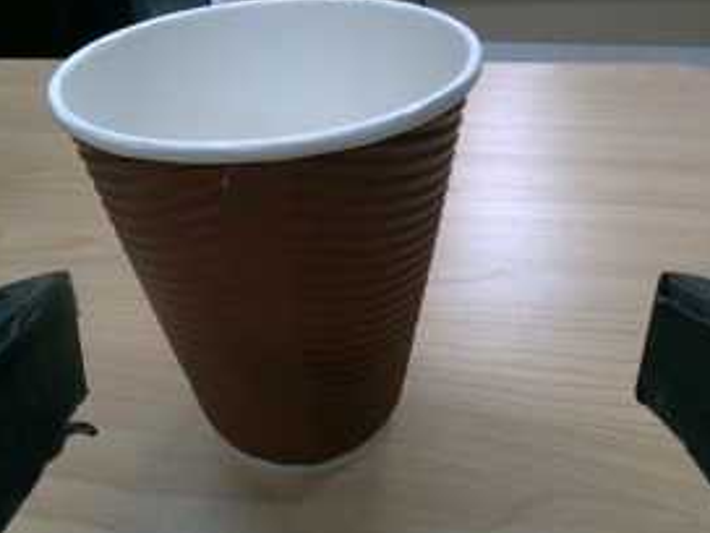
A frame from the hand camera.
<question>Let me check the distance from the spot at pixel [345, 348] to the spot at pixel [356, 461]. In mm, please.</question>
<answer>58 mm</answer>
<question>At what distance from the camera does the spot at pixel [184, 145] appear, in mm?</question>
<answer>85 mm</answer>
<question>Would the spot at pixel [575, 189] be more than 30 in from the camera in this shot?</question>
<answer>No</answer>
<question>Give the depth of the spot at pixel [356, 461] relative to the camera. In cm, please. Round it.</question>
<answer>16 cm</answer>
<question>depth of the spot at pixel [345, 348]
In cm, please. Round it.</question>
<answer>12 cm</answer>
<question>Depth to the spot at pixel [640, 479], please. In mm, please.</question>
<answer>160 mm</answer>
